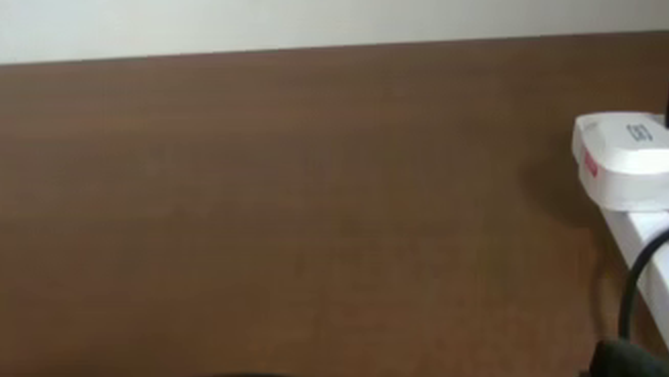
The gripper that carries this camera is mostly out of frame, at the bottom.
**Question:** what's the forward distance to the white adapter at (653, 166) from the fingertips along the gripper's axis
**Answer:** 8.6 in

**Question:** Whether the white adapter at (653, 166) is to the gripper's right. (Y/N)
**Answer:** Y

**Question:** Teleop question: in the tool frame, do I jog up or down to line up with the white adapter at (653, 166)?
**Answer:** down

